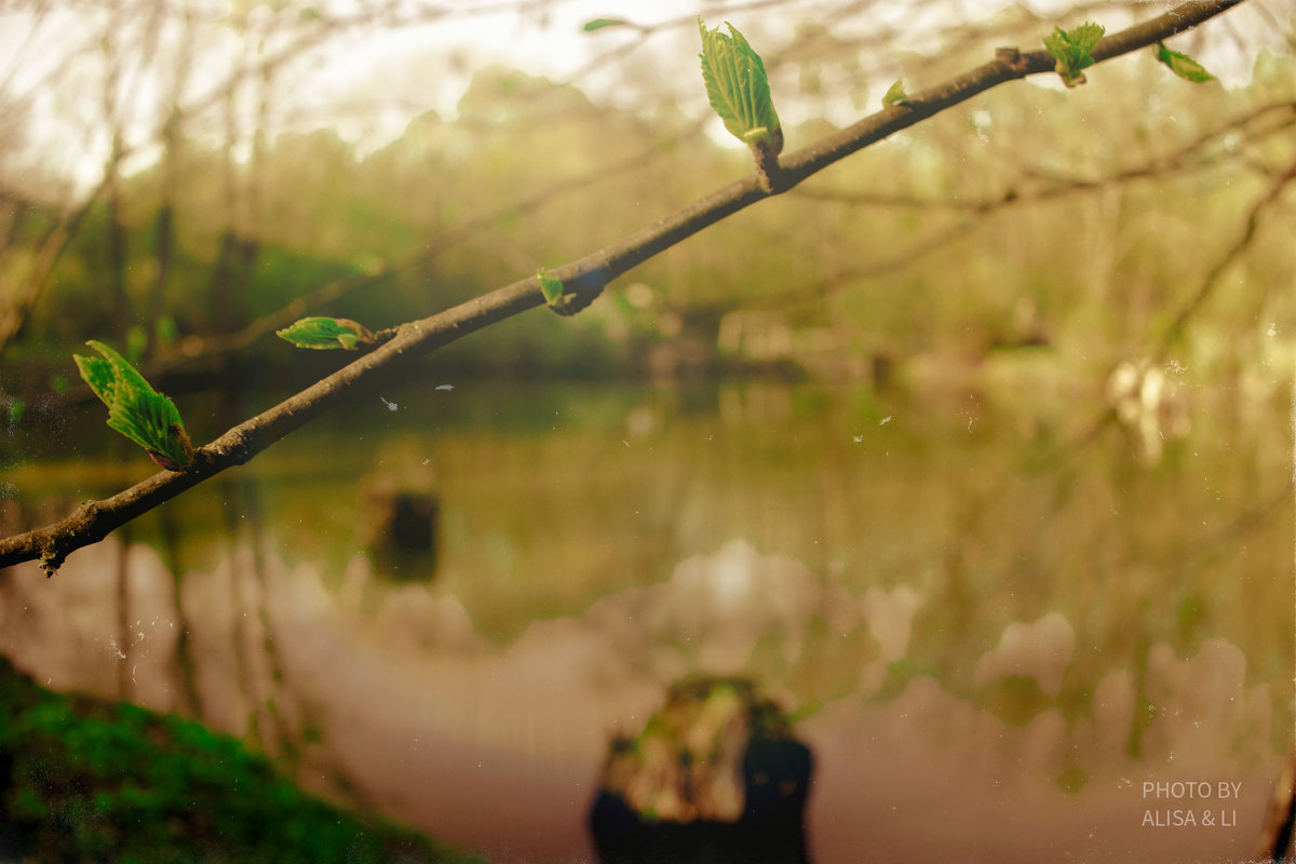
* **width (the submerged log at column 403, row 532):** 0.25 m
